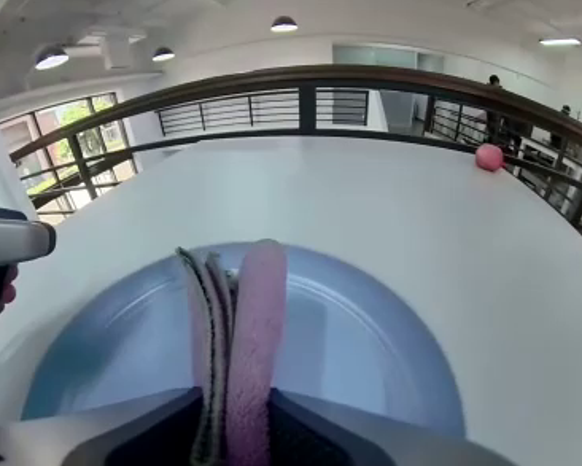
Q: does the camera sit more than 0.14 metres from the cloth at (x=253, y=333)
Answer yes or no.
A: No
Q: So which is further, the surface at (x=107, y=415) or the surface at (x=363, y=93)?
A: The surface at (x=363, y=93)
Q: Is the surface at (x=349, y=245) further back in the scene than the surface at (x=102, y=135)? Answer yes or no.
A: No
Q: The surface at (x=326, y=93) — depth?
A: 5.61 metres
